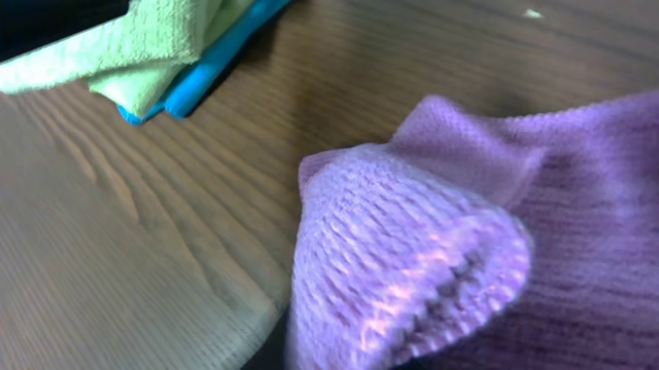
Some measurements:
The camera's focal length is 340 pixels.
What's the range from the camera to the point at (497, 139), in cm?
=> 15.1 cm
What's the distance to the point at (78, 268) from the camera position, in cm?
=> 22.2 cm
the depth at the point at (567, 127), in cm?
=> 14.3 cm
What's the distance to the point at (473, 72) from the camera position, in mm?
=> 170 mm
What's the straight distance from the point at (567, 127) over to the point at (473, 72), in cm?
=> 5.2 cm
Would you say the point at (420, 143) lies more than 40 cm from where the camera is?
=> No
